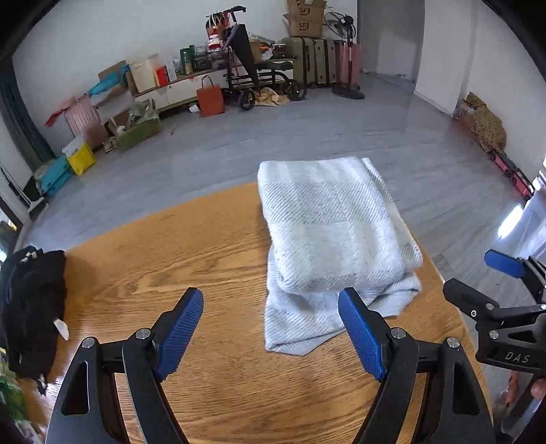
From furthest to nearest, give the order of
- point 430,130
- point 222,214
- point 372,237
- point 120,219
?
1. point 430,130
2. point 120,219
3. point 222,214
4. point 372,237

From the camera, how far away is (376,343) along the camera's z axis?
7.0cm

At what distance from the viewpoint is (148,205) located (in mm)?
1083

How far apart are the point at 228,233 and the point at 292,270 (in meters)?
0.165

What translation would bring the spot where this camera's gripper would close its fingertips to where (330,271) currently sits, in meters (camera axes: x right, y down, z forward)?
(0.065, 0.007, 0.089)

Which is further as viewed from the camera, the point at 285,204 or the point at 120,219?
the point at 120,219

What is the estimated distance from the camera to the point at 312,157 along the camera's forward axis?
1238 mm

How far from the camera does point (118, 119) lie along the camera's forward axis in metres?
1.407

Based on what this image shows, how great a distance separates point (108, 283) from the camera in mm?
301

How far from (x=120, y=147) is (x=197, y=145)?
1012 millimetres

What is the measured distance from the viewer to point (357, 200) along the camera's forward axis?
0.861ft

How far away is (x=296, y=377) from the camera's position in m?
0.215

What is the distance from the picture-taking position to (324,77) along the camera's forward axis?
78.91 inches

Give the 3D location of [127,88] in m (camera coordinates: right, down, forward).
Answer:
(-1.302, -1.313, 1.251)

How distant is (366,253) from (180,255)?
282 millimetres

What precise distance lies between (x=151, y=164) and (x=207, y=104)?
777mm

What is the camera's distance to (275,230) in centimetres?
24.4

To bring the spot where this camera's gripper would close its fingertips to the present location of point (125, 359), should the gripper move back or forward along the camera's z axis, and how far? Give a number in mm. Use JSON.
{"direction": "back", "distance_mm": 75}

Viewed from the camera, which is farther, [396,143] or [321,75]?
[321,75]

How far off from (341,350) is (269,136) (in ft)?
4.751

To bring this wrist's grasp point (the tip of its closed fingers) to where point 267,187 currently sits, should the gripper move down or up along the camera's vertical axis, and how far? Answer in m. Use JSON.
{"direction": "up", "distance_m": 0.095}

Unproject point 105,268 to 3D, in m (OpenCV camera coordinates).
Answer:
(-0.325, 0.071, 0.319)

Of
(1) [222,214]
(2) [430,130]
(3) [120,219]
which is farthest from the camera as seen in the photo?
(2) [430,130]

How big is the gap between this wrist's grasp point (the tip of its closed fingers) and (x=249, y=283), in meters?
0.172

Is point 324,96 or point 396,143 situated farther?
point 324,96

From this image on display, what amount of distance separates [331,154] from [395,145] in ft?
2.019

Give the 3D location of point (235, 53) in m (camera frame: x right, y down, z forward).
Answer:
(-0.288, -1.495, 1.270)
